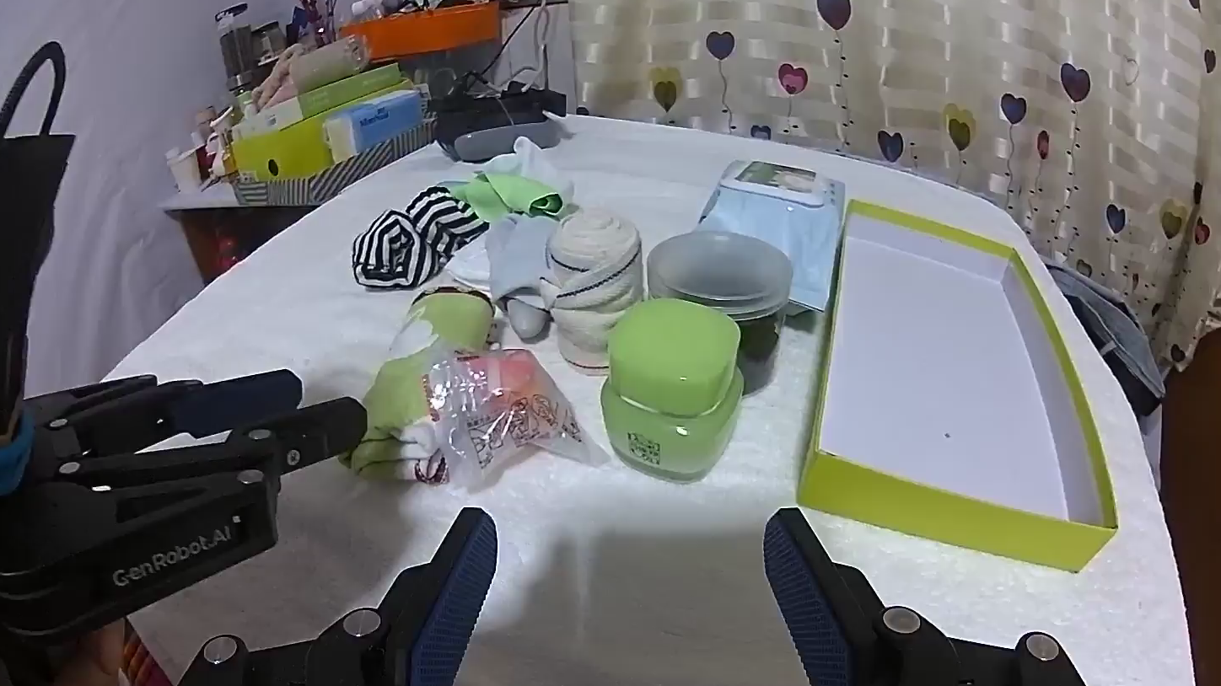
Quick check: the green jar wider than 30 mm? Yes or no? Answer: yes
